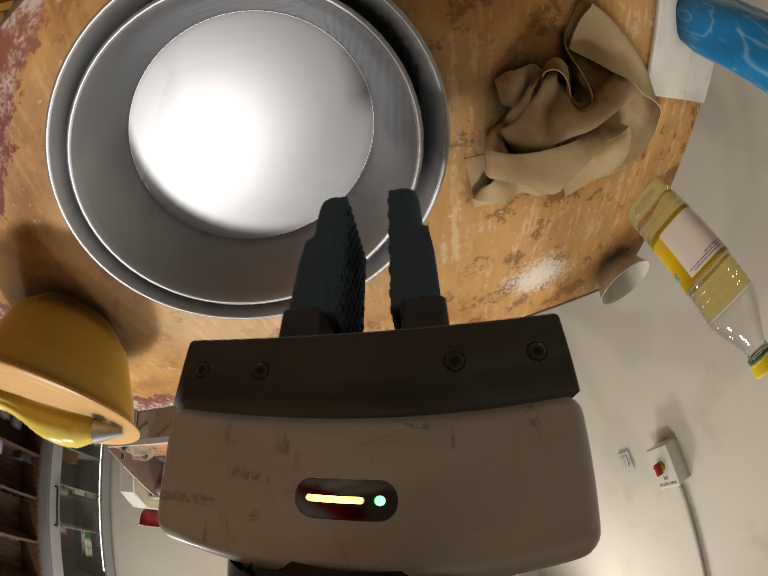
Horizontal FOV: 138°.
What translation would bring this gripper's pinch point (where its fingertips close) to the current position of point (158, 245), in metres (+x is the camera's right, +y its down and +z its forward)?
(-0.151, -0.005, 0.050)

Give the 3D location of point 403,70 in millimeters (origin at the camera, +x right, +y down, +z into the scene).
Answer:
(9, -95, 117)

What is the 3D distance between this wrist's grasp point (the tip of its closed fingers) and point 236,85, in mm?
124

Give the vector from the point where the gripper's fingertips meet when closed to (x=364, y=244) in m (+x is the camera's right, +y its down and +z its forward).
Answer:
(-0.009, -0.004, 0.074)

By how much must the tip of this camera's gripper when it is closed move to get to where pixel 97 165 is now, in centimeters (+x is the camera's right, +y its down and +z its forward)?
(-16.0, -4.6, -1.0)

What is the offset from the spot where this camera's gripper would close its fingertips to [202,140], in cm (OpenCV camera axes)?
(-11.1, -6.9, 3.4)

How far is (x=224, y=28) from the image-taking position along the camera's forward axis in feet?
0.380

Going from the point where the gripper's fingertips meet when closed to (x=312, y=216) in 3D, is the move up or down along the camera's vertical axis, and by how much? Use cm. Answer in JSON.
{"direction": "up", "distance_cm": 3.0}

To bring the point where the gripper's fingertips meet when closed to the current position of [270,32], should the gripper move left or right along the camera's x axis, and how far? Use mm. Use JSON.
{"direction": "left", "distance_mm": 58}

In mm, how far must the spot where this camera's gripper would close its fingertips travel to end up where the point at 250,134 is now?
115

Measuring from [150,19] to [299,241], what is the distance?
0.591 feet

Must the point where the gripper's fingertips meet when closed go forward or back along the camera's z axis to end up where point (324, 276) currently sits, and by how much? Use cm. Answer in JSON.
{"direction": "back", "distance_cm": 3.8}

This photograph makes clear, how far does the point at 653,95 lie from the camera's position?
168 millimetres

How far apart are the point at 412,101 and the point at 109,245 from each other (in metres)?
0.189

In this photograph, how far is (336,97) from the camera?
0.547ft

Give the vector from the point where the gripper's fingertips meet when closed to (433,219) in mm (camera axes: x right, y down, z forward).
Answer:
(48, -37, 151)

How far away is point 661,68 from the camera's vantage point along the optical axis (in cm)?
16.7

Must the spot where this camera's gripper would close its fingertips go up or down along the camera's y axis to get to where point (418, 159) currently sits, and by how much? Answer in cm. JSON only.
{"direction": "up", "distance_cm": 4.2}

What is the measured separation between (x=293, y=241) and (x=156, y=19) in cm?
17.8

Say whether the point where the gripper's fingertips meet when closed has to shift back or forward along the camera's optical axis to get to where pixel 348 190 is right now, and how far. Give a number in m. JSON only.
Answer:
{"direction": "forward", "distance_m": 0.093}
